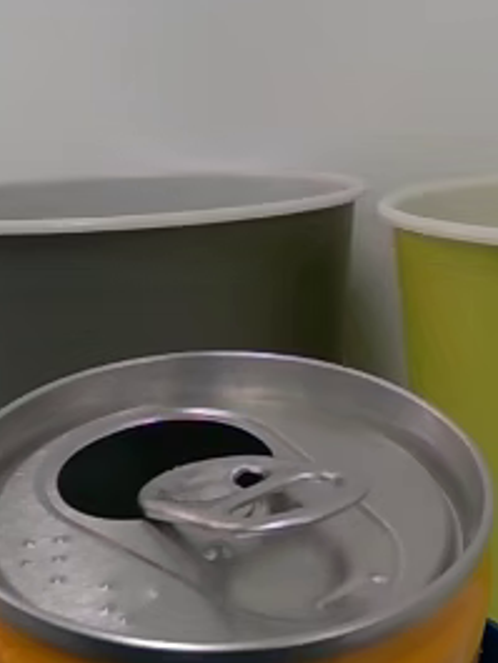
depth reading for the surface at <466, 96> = 42 centimeters.
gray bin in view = True.
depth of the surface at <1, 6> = 51 centimeters.
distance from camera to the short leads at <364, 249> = Not found.
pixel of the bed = No bed in this image.
